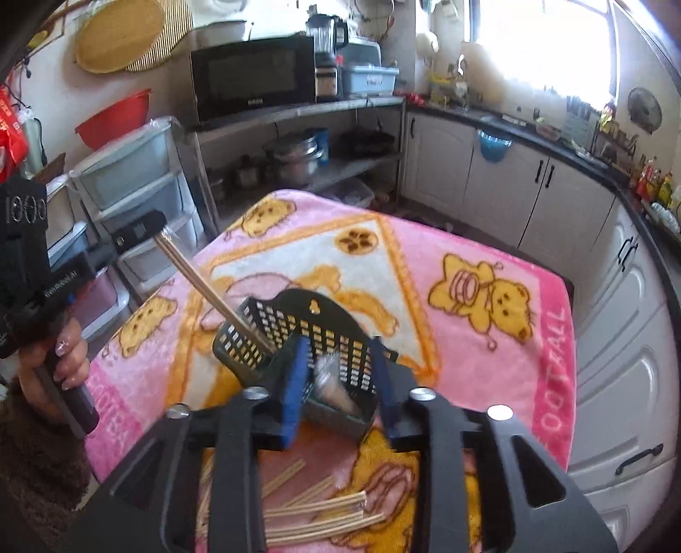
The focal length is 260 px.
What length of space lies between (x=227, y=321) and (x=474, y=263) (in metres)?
0.468

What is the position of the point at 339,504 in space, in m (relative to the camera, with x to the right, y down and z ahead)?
(0.002, 0.248, 0.209)

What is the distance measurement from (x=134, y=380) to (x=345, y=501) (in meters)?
0.373

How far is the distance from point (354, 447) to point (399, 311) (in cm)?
22.4

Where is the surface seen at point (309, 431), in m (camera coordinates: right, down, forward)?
(-0.036, 0.186, 0.281)

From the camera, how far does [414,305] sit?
0.418 metres

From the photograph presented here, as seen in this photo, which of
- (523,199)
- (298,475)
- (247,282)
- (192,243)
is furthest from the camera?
(523,199)

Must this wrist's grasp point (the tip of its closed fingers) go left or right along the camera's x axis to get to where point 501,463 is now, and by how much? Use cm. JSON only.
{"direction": "right", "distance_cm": 4.1}

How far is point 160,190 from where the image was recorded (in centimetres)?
63.4

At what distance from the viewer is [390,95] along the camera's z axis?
3.825ft

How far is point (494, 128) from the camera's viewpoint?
37.93 inches

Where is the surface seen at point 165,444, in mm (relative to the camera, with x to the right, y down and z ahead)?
(-50, 48, 52)

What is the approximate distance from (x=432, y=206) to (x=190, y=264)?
1600 millimetres

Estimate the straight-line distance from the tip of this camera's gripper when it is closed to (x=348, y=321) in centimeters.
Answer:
10.1

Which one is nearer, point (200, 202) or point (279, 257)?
point (279, 257)

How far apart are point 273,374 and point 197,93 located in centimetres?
84.1

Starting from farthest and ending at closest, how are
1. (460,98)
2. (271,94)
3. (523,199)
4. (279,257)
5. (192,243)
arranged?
(460,98), (523,199), (192,243), (271,94), (279,257)

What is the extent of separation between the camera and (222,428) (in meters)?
0.061

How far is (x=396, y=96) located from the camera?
3.787 ft

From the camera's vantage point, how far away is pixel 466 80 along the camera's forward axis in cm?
113.4

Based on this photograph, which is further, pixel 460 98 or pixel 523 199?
pixel 460 98

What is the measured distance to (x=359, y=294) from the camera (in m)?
0.440

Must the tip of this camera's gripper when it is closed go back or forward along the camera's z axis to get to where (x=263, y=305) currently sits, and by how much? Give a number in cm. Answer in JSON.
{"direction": "forward", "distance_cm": 15.2}

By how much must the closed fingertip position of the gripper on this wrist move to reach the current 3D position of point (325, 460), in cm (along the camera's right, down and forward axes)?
(-1.6, 17.7, 12.5)

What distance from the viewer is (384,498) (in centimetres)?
21.6

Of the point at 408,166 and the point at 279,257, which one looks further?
the point at 408,166

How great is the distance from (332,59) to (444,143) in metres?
0.764
